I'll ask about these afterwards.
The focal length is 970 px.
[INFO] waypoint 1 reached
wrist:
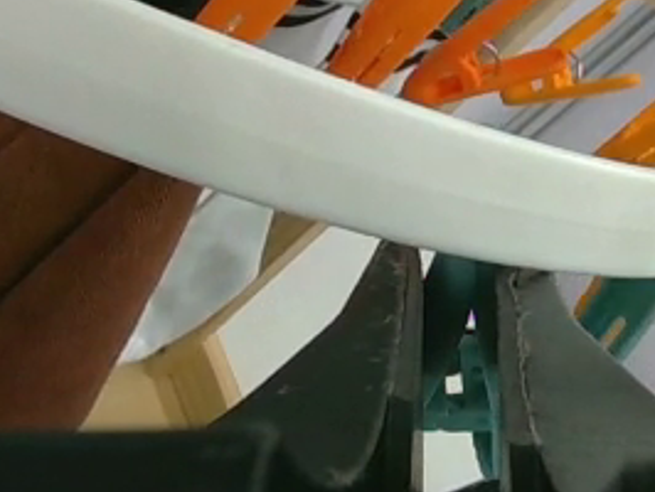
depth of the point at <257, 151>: 10.8 centimetres
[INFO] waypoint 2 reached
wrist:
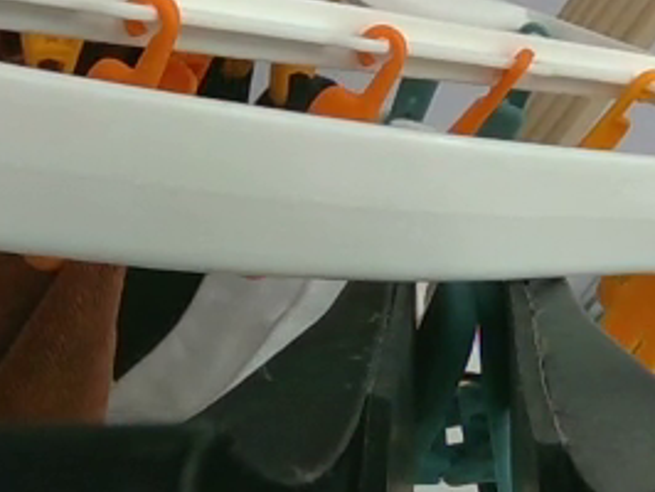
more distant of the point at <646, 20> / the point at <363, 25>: the point at <646, 20>
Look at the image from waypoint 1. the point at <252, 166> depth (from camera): 10.9 centimetres
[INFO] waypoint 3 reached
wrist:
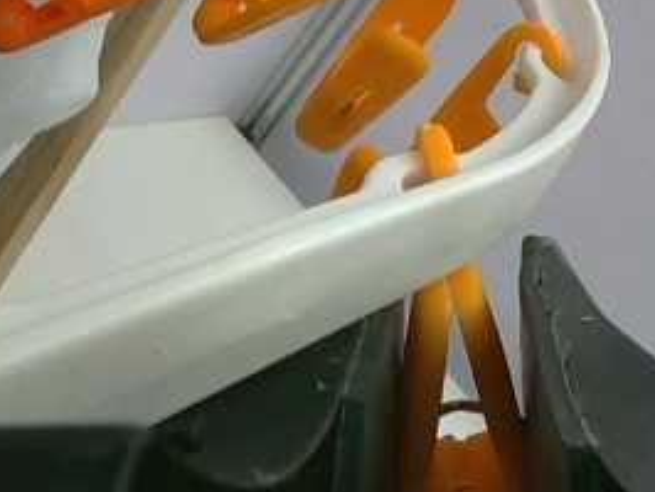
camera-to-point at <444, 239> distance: 11.1 centimetres
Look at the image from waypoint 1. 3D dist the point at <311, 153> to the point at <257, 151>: 0.6 centimetres
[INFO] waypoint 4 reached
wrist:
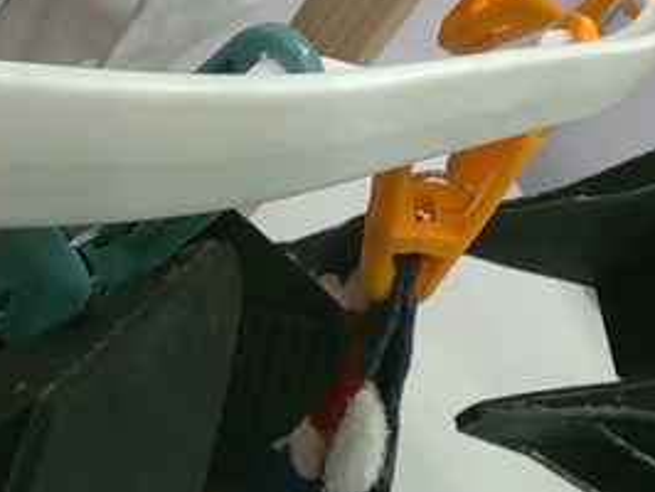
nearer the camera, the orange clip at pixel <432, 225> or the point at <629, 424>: the orange clip at pixel <432, 225>
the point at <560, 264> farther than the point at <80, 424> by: 22.1 centimetres
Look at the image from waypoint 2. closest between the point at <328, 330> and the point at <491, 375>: the point at <328, 330>
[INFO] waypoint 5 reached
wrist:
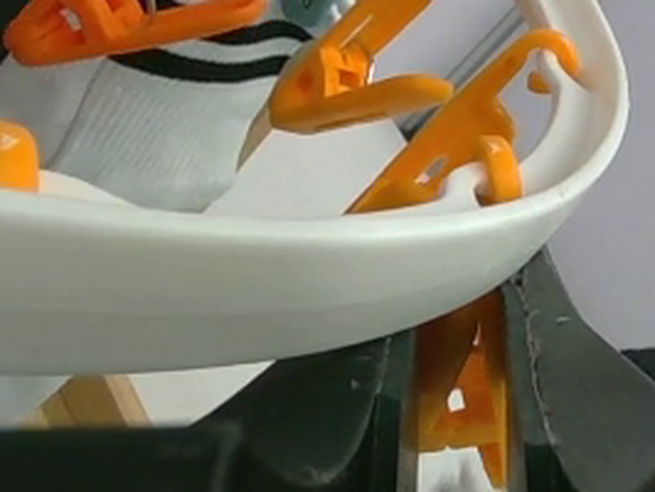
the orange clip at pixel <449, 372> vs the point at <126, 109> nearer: the orange clip at pixel <449, 372>
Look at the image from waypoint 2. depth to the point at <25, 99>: 9.2 centimetres
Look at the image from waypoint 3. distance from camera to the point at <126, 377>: 8.5 centimetres
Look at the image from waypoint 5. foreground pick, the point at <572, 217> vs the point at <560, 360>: the point at <560, 360>
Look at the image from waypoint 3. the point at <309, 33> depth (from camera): 107.2 centimetres
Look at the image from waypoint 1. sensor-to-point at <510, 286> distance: 12.0 centimetres
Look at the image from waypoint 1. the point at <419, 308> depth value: 12.0 centimetres
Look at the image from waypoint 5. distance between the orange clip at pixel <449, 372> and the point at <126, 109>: 12.5 centimetres
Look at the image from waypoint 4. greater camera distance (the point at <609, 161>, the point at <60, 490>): the point at <609, 161>
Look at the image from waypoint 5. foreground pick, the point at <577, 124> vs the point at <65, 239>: the point at <65, 239>
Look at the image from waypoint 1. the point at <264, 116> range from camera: 10.6 centimetres
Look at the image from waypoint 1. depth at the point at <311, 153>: 10.9 centimetres
